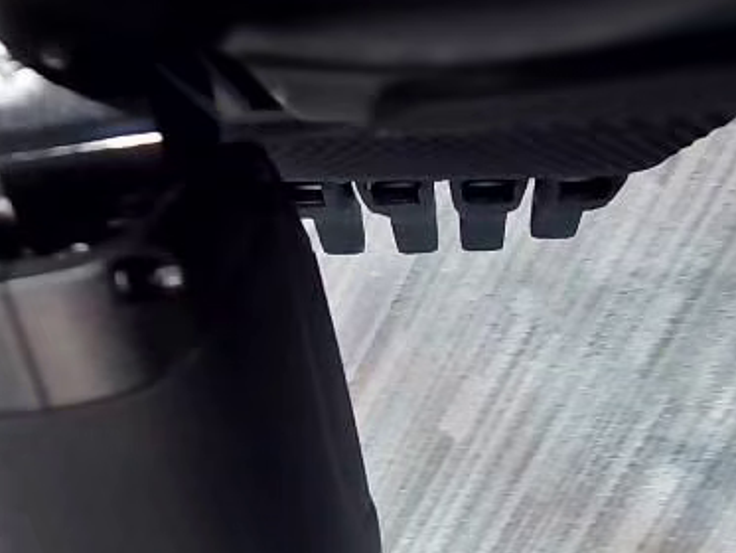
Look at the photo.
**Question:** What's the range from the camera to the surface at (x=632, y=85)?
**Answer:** 0.047 m

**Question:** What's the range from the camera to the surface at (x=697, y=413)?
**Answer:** 0.505 m

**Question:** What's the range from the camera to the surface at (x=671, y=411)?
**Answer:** 0.515 m

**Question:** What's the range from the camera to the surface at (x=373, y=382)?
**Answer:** 0.655 m

